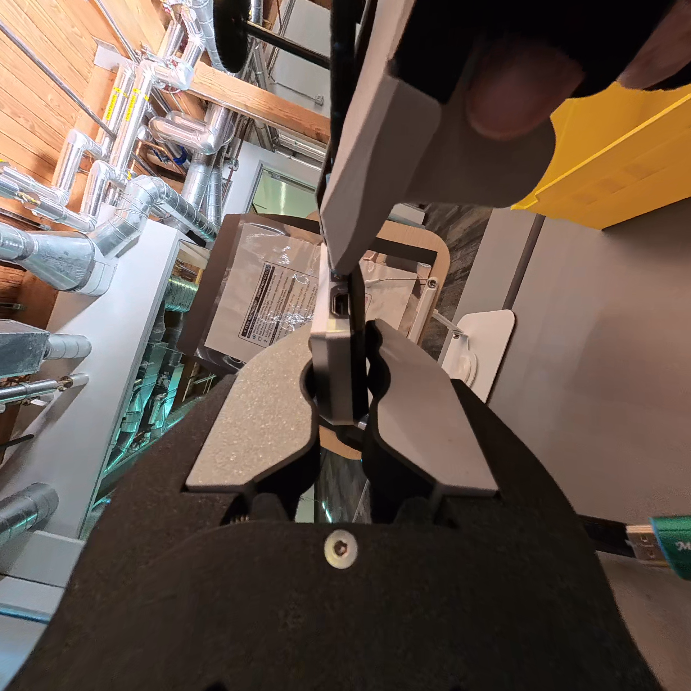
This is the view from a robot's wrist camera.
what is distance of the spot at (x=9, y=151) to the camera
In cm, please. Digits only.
207.5
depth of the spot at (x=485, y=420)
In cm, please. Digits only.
8.0
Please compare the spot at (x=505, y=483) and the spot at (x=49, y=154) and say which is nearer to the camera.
spot at (x=505, y=483)
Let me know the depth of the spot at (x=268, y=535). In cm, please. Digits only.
5.1
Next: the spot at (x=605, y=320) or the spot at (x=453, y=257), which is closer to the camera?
spot at (x=605, y=320)
